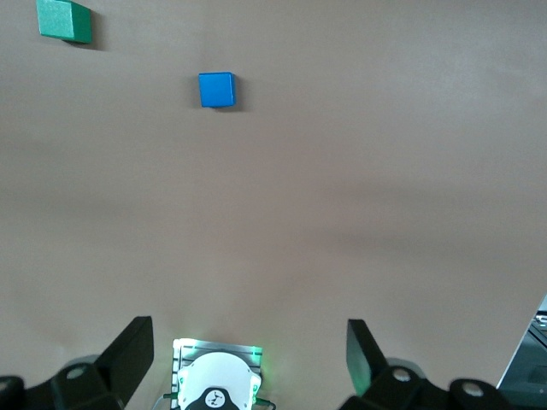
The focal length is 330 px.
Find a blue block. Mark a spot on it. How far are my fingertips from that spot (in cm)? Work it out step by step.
Where the fingertips would meet: at (253, 326), depth ≈ 16.4 cm
Blue block: at (217, 85), depth ≈ 50.0 cm
Ahead = object depth - fingertip depth = 50.0 - 16.4 = 33.6 cm
Right of the fingertips ≈ -7.7 cm
Down from the fingertips ≈ -24.3 cm
Straight-line distance = √(ahead² + right² + down²) = √(33.6² + (-7.7)² + (-24.3)²) = 42.2 cm
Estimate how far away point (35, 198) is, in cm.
60.4
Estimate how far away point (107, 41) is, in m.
0.52
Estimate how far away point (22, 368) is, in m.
0.73
